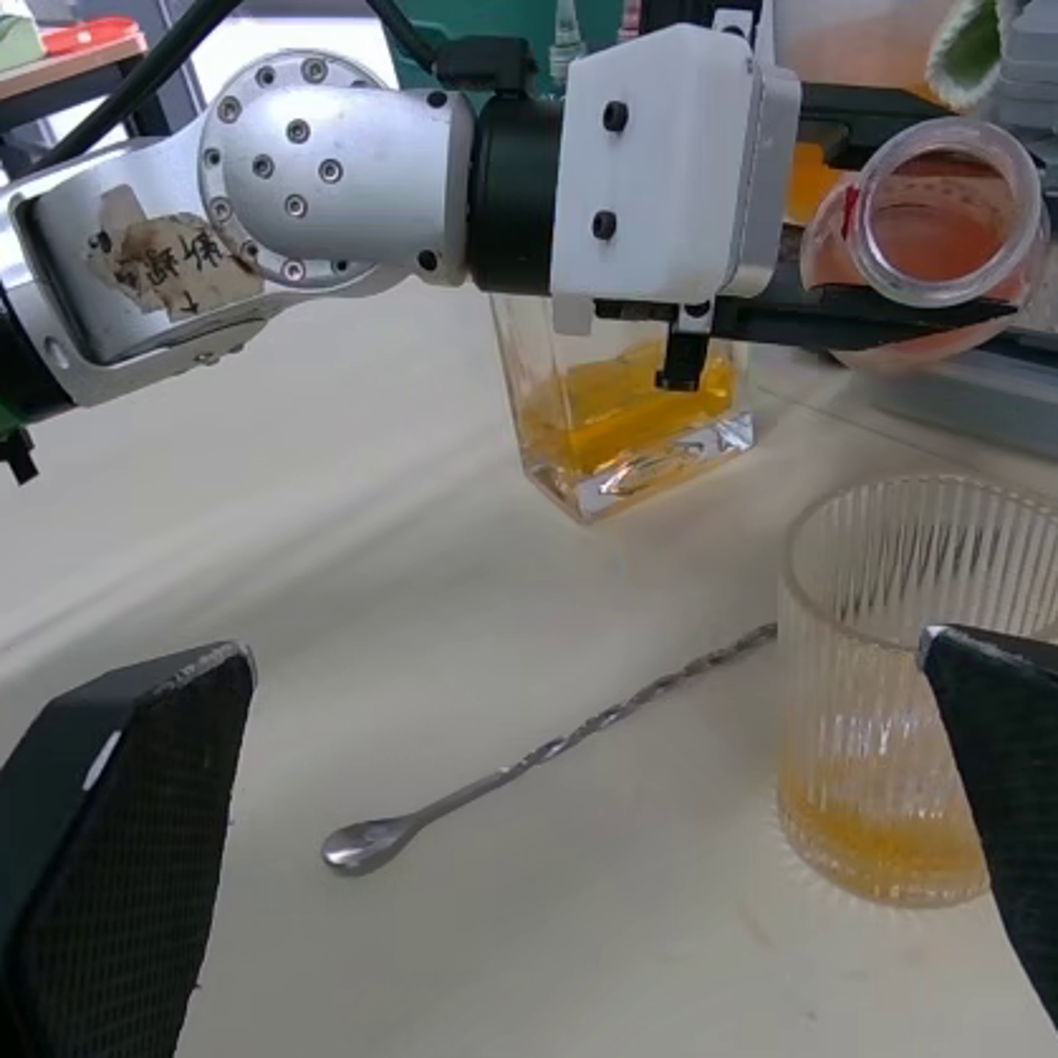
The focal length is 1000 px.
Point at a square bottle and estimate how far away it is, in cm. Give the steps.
Position in the image: (622, 417)
Opposite edges: (510, 414), (741, 398)
Size in the image = √((741 - 510)² + (414 - 398)²) = 232 px
Physical size ≈ 9.6 cm
Distance = focal length × physical size / size in the image = 1000 × 9.6 / 232 = 41.4 cm
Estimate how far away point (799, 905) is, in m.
0.265
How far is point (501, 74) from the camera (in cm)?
23.5
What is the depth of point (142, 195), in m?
0.245
